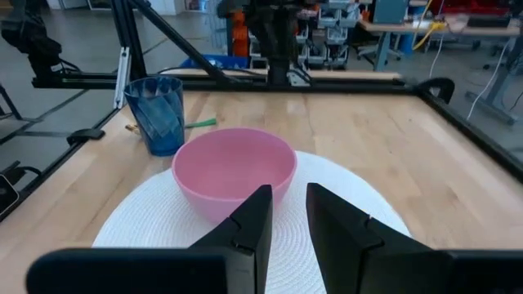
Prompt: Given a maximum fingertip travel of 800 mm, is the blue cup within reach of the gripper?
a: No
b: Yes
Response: b: Yes

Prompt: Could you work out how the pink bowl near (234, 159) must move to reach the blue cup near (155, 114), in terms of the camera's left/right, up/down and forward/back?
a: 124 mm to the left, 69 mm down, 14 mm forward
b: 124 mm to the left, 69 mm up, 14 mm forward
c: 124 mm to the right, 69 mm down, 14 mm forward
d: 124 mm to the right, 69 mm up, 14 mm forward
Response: b: 124 mm to the left, 69 mm up, 14 mm forward

